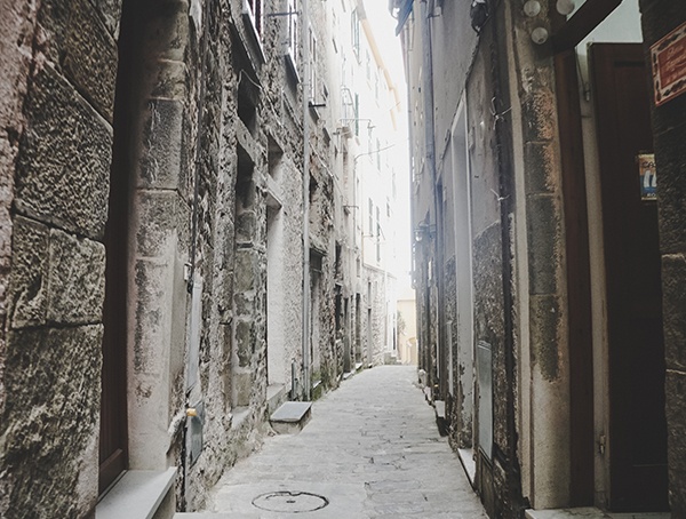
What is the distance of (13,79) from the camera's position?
1.09 metres

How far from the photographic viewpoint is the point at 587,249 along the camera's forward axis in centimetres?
284

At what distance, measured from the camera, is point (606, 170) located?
2867 mm

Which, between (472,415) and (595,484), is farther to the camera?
(472,415)

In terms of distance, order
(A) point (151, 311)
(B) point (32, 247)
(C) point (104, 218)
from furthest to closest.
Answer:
(A) point (151, 311) > (C) point (104, 218) > (B) point (32, 247)

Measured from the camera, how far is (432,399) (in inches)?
327

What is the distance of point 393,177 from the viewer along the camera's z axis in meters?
26.5

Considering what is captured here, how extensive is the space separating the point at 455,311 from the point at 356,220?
10.7m

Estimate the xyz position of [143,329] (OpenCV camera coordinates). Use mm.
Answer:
(-880, 310, 2586)

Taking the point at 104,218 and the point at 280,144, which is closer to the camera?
the point at 104,218

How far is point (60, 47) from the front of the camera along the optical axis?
1288mm

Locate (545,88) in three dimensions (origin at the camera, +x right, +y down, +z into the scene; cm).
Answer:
(100, -84, 288)

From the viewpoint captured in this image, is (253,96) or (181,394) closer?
(181,394)

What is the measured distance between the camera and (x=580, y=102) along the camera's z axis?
2924 mm

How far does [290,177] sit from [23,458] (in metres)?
7.04

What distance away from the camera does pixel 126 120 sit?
267cm

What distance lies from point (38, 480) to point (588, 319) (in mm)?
2417

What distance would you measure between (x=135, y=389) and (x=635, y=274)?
2.38m

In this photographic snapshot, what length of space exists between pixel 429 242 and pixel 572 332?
6.92m

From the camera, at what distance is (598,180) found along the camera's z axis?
2.89 m

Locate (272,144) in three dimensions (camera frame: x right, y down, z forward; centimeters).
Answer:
(-84, -137, 698)

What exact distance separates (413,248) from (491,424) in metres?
11.1

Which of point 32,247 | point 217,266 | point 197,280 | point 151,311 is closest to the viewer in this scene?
point 32,247
